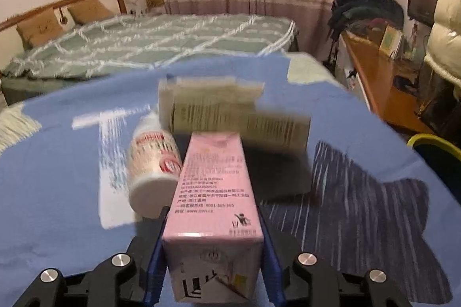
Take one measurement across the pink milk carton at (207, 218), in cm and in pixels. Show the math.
Actual size: about 3.8 cm
Endpoints: (167, 218), (258, 218)
Size in pixels = 258 - 167 = 91 px
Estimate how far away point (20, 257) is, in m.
0.153
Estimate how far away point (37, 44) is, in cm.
156.5
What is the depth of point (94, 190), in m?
0.215
